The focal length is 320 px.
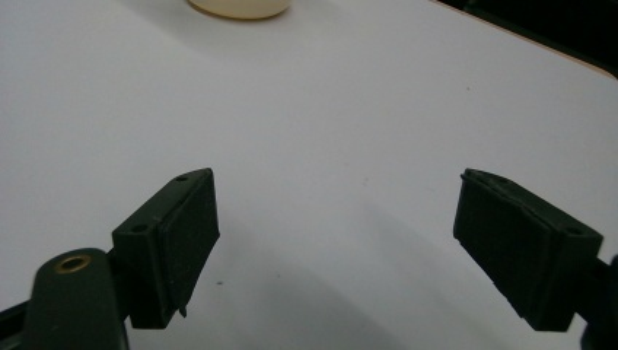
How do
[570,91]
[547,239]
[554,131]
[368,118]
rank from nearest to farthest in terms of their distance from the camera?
[547,239] → [368,118] → [554,131] → [570,91]

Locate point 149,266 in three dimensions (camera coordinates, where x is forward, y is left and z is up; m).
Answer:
(0.064, 0.032, -0.019)

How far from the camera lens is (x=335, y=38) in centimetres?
27.3

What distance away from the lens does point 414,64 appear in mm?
267

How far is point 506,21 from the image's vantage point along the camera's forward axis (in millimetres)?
1380

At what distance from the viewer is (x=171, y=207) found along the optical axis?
7.3cm

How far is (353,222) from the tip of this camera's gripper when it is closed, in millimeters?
43

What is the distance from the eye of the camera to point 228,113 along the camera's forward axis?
18.6cm

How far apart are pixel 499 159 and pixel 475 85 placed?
0.09m

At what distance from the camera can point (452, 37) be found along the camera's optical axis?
32.2 cm

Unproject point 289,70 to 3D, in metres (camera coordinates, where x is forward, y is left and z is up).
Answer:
(0.227, 0.014, 0.074)

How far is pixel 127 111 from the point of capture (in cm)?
17.3

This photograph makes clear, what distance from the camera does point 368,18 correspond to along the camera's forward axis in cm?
31.6

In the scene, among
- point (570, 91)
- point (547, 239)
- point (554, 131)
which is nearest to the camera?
point (547, 239)

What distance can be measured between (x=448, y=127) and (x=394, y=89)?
0.05 meters

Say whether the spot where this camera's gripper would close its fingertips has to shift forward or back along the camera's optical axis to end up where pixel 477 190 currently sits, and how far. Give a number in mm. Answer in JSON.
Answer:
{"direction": "back", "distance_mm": 23}

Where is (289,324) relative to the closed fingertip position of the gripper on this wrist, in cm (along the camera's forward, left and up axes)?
(0.3, 1.6, -4.8)

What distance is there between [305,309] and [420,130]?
0.14 metres

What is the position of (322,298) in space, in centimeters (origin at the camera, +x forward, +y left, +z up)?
(12.4, -0.6, -4.8)

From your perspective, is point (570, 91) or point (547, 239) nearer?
point (547, 239)

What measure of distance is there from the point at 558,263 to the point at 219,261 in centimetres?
10.8

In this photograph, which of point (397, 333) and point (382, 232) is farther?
point (382, 232)

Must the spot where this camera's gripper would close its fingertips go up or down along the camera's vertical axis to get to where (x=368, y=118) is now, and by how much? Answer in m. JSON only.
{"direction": "up", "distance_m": 0.043}

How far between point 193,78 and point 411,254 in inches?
6.56

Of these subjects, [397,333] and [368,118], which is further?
[368,118]

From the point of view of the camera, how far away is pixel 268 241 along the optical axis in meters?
0.14

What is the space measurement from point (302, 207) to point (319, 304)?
0.04 m
